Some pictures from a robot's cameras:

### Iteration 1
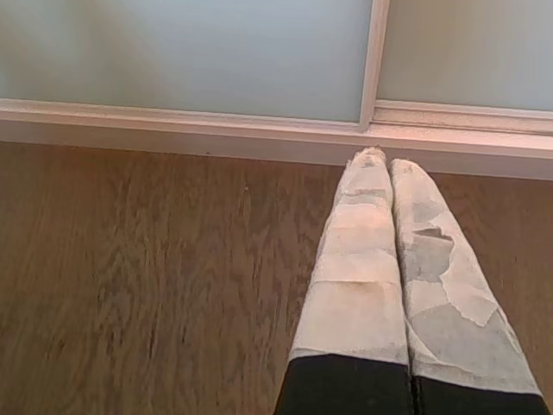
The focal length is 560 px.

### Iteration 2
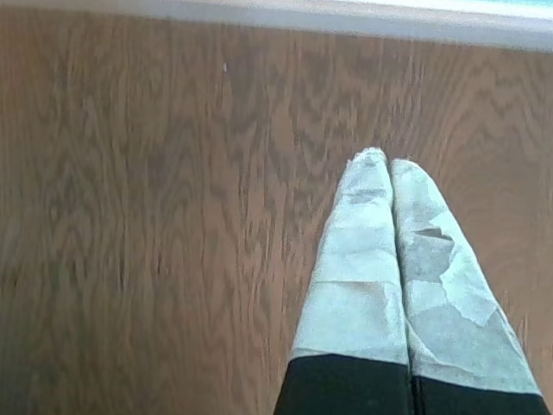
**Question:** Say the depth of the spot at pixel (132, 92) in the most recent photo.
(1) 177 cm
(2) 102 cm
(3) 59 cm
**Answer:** 3

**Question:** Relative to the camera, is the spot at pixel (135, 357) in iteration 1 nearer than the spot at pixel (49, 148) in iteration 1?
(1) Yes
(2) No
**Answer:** 1

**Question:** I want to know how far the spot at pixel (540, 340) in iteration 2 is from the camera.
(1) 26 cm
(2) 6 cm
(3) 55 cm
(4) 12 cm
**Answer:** 3

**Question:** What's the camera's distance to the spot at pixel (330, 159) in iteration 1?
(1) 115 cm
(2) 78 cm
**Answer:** 2

